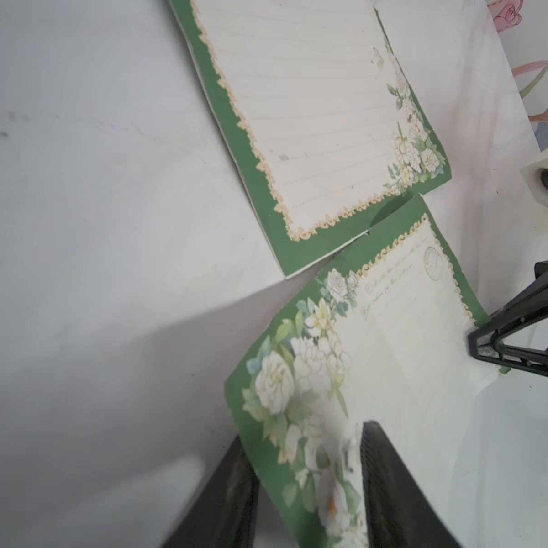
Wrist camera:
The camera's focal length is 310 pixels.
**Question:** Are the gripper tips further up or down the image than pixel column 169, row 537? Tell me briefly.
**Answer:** The gripper tips are further up in the image.

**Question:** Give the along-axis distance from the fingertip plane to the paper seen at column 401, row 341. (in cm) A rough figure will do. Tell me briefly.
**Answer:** Around 6cm forward.

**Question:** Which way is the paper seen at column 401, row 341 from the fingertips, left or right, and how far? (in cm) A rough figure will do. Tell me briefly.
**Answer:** Maybe 4cm to the right.

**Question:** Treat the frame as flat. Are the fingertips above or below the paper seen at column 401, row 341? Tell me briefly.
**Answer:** The fingertips appear below the paper seen at column 401, row 341 in the frame.

